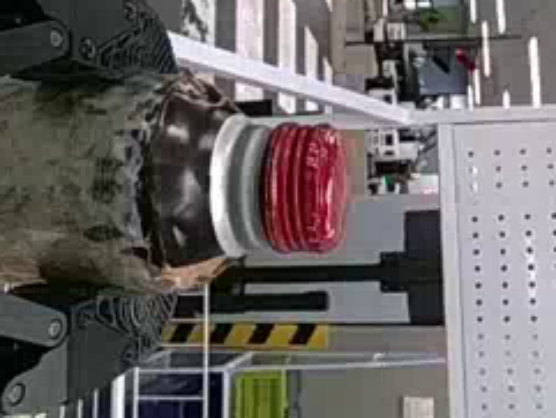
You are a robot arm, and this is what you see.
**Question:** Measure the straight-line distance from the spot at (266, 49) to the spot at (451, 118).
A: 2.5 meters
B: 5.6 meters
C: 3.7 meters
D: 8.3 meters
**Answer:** C

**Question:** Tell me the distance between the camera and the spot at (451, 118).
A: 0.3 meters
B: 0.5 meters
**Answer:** B

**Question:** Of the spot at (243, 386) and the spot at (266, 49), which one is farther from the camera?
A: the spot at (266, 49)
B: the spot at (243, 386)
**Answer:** A

